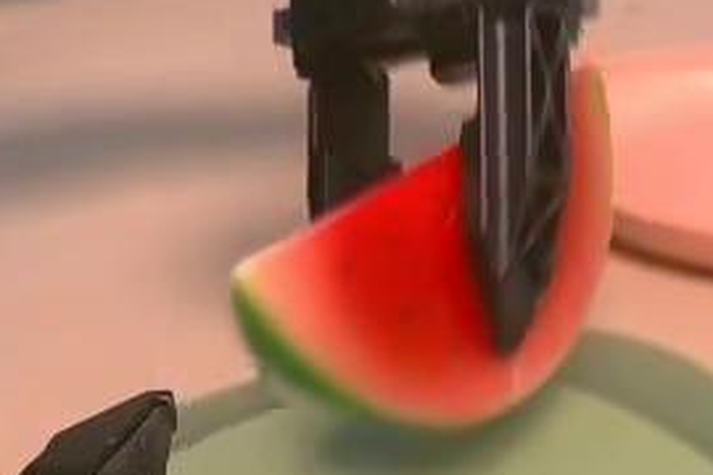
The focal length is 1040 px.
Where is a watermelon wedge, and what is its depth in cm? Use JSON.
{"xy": [360, 315], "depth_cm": 22.1}
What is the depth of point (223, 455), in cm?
29.1
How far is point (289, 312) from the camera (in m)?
0.211
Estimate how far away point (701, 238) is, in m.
0.346
